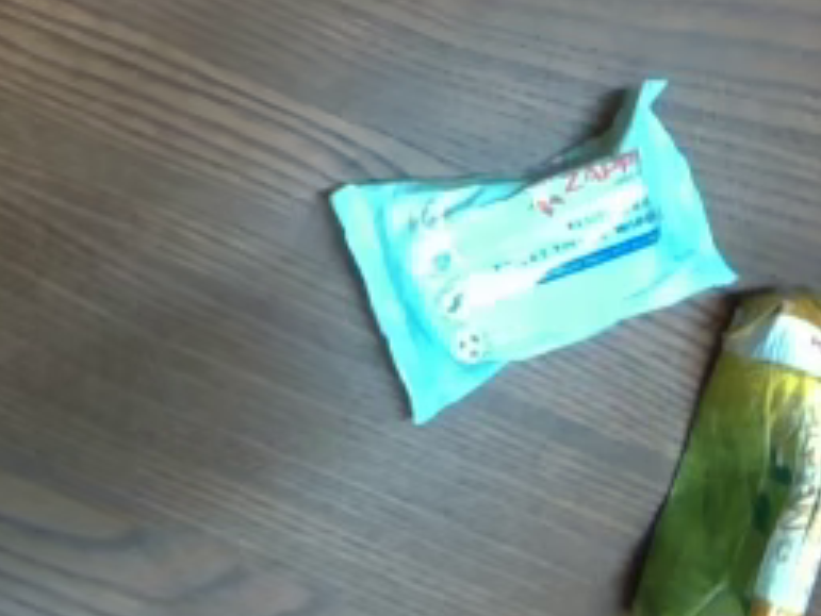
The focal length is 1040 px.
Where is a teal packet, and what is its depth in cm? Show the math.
Pixel: (509, 263)
Opposite edges: (374, 308), (694, 187)
Span in pixels = sqrt((694 - 374)^2 + (308 - 187)^2) = 342 px
Physical span: about 12.3 cm
Depth = focal length * physical span / span in pixels = 1040 * 12.3 / 342 = 37.4 cm
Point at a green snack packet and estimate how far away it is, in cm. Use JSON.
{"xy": [813, 371], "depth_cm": 34.1}
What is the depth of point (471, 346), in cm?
35.3
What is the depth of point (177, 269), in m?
0.369
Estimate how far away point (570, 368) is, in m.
0.381
